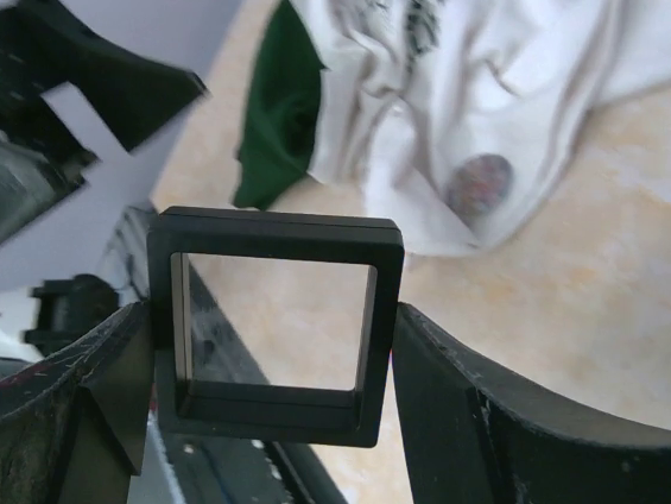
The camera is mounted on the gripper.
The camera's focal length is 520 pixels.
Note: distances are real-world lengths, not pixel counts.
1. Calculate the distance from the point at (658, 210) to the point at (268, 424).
23 cm
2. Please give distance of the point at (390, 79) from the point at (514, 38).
9 cm
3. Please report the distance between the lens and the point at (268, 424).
16 cm
